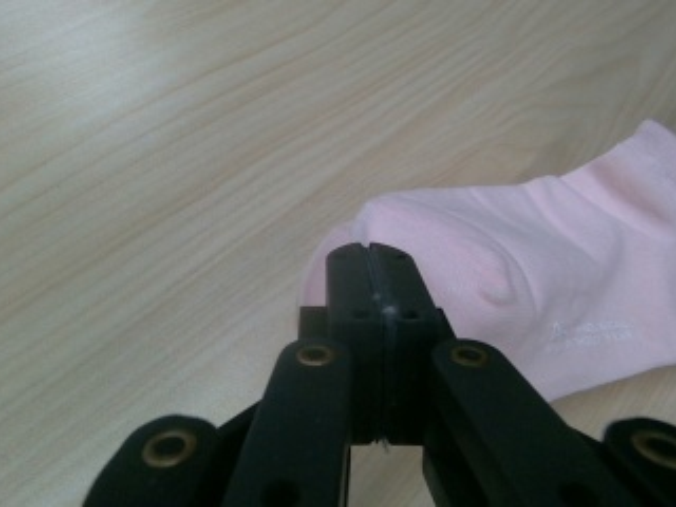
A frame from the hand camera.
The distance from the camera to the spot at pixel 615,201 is 18.2 centimeters.
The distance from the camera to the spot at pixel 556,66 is 25.1 centimeters.
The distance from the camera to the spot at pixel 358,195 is 19.2 centimeters.
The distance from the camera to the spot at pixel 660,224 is 17.6 centimeters.
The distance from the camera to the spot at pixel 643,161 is 18.3 centimeters.
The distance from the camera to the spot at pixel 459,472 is 6.6 centimeters.
